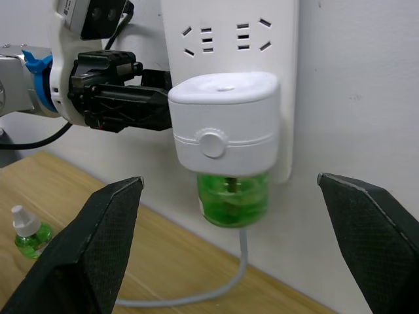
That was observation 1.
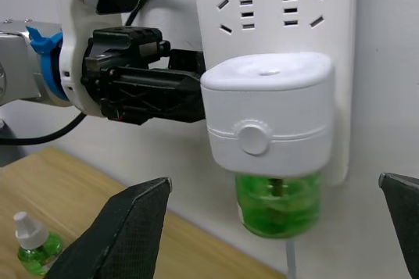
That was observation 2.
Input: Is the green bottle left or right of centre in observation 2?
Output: left
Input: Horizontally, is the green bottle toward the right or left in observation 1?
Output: left
